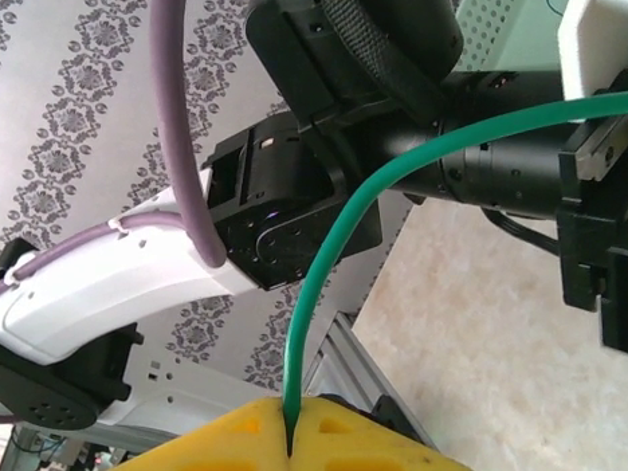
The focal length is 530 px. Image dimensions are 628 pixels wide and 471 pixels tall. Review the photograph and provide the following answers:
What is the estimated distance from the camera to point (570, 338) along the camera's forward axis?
459mm

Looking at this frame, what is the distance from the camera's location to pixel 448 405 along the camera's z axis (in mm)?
561

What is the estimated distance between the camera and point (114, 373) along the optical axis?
1.315 ft

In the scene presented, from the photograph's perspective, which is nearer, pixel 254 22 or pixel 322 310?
pixel 254 22

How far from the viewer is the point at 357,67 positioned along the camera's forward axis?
194mm

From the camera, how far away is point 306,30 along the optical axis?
18.7 cm

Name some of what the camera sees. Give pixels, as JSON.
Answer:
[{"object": "green cable", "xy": [322, 260]}]

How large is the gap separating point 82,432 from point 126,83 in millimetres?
455

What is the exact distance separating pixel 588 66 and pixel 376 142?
0.086 m

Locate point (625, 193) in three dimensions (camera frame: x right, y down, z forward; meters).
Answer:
(0.091, -0.012, 0.157)

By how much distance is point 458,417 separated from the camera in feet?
1.783

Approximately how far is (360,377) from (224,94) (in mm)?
429

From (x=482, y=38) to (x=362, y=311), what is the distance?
0.409 metres

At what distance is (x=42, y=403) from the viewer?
36.2cm

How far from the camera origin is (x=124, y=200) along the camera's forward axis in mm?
719

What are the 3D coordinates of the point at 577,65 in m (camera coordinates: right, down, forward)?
(0.082, -0.053, 0.167)

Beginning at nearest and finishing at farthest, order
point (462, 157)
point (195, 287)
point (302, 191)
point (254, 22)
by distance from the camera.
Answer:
point (254, 22) → point (462, 157) → point (302, 191) → point (195, 287)

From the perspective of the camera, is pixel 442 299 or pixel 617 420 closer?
pixel 617 420
